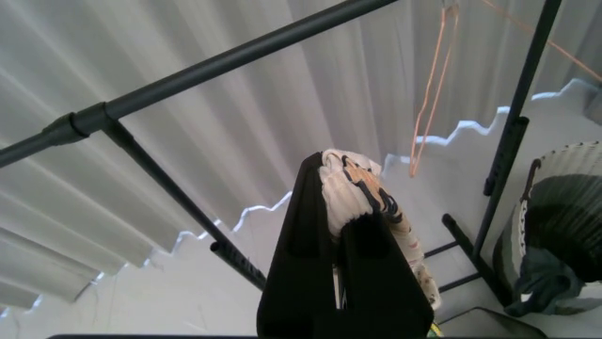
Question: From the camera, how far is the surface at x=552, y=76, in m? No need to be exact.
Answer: Roughly 1.47 metres.

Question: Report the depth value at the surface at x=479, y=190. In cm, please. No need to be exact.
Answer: 137 centimetres from the camera.

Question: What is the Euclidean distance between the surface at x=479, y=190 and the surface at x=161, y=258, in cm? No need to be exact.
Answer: 160 centimetres or so.

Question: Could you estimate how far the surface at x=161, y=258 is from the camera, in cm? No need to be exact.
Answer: Looks like 161 centimetres.

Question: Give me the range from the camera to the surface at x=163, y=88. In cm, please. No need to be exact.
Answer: Roughly 34 centimetres.

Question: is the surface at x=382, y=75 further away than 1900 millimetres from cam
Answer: no

